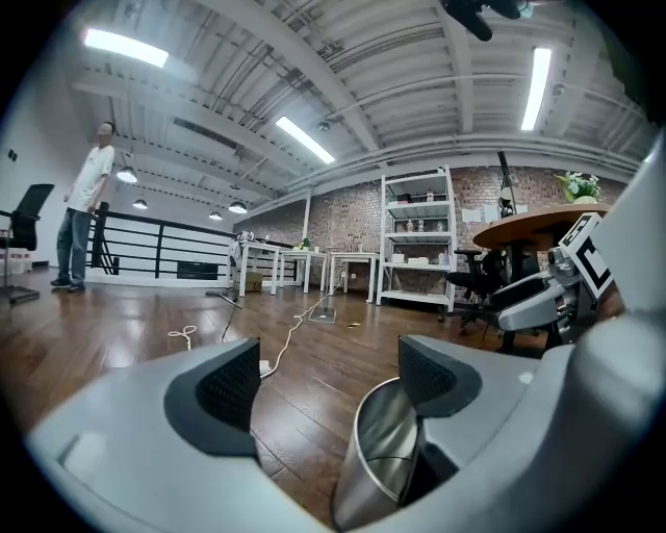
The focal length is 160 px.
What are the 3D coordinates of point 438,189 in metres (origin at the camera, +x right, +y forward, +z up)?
(1.705, 2.131, 1.178)

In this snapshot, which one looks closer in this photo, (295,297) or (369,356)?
(369,356)

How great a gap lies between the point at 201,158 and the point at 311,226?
3.430 metres

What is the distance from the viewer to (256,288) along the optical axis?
2.473 m

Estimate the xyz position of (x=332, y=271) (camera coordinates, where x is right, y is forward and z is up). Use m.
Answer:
(-0.009, 2.721, -0.146)

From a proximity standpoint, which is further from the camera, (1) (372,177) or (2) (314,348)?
(1) (372,177)

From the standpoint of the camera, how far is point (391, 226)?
2.721 meters

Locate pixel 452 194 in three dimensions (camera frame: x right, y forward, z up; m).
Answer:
(1.541, 1.657, 0.890)

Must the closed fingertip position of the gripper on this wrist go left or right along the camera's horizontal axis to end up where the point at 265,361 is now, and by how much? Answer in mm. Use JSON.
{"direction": "left", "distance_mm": 300}

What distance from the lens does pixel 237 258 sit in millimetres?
1954

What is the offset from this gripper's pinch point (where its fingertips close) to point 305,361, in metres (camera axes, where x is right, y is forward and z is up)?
(-0.143, 0.582, -0.433)

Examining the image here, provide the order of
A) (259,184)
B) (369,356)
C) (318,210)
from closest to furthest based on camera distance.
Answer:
1. (369,356)
2. (318,210)
3. (259,184)

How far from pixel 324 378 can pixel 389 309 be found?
1.510 metres

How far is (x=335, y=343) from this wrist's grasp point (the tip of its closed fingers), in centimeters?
93.6

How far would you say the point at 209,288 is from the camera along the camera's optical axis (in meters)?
2.099

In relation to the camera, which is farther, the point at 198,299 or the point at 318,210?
the point at 318,210

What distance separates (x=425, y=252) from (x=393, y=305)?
1036 mm

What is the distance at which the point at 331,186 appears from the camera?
11.972 ft

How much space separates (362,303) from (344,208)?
214.8 centimetres

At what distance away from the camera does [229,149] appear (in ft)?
7.636

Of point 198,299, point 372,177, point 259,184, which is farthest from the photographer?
point 259,184

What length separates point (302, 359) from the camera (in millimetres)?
708

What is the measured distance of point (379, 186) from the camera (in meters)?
2.949

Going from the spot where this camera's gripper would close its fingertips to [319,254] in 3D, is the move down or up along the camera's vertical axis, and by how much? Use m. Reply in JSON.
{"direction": "up", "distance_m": 0.210}

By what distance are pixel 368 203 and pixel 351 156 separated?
117.7 centimetres

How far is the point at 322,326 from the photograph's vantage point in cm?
120.6

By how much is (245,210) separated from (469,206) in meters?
5.057
